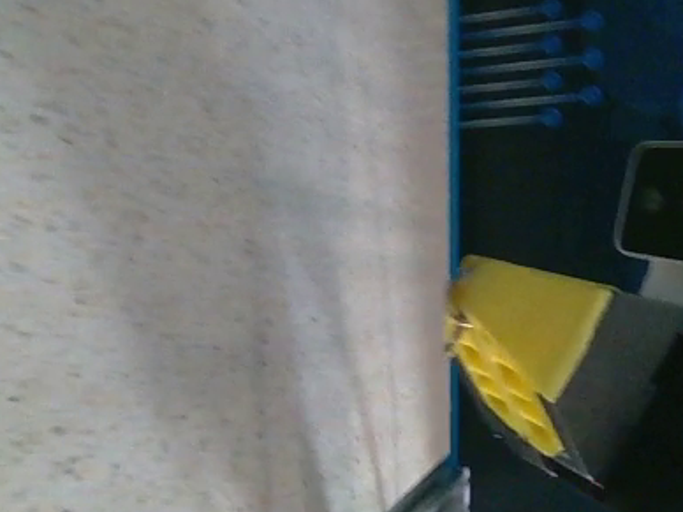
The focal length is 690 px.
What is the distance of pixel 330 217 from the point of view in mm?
426

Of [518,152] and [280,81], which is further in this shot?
[518,152]

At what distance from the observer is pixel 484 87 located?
72.4 cm

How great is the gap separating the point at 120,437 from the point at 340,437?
201 millimetres

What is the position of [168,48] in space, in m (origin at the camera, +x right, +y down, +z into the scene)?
(-0.070, -0.084, 0.288)

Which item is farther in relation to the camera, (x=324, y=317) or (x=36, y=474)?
(x=324, y=317)

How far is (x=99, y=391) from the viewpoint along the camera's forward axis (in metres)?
0.247

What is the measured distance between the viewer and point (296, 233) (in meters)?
0.384

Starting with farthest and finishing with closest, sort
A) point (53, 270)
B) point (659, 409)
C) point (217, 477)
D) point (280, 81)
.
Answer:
1. point (280, 81)
2. point (217, 477)
3. point (53, 270)
4. point (659, 409)

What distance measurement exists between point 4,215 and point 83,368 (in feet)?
0.194

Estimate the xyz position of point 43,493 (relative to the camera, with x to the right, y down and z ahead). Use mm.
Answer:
(-97, 78, 221)

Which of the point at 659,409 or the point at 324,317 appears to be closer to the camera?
the point at 659,409

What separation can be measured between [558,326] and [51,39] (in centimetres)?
18.5

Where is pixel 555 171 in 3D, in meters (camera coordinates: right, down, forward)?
(0.217, -0.085, 0.691)

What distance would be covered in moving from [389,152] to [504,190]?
231 mm

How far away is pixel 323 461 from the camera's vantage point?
40.7 centimetres

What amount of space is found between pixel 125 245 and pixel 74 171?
3.4 cm

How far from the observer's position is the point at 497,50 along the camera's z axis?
72.1 centimetres

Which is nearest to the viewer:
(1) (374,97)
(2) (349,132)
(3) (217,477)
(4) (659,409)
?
(4) (659,409)

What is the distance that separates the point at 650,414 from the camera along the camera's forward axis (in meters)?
0.205

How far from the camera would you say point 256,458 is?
13.35 inches

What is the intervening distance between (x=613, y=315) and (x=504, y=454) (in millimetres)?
552

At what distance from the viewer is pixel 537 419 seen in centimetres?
19.3
